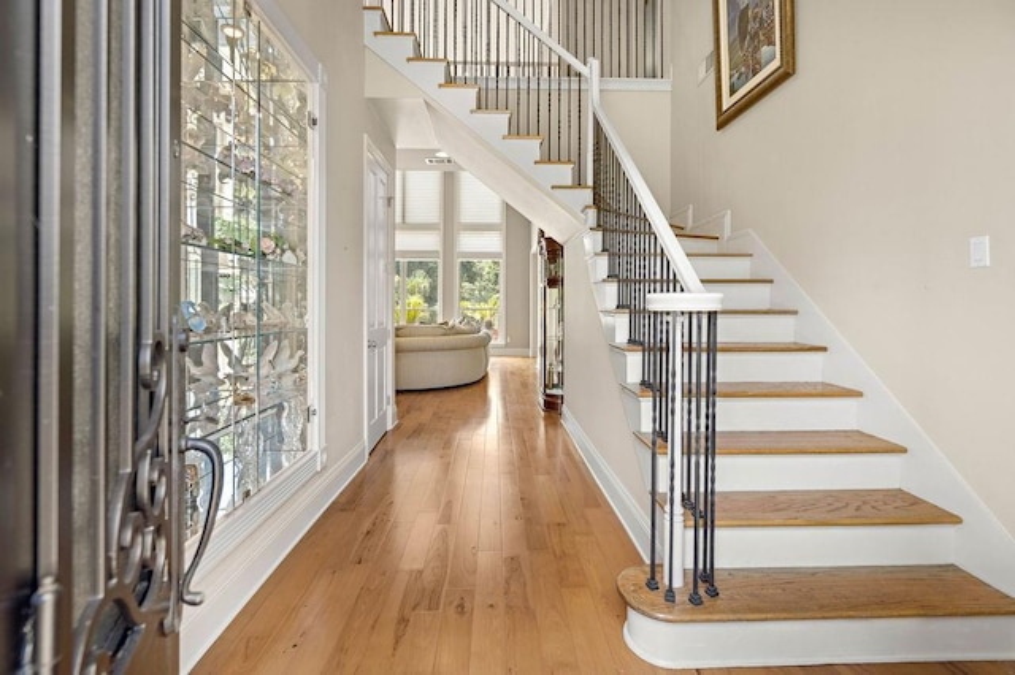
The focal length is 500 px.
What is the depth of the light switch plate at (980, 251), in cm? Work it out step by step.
Edges: (979, 235), (979, 267)
Real size ≈ 11.1 cm
Apparent size = 267 − 235 = 32 px
Distance = focal length × real size / apparent size = 500 × 11.1 / 32 = 173.4 cm
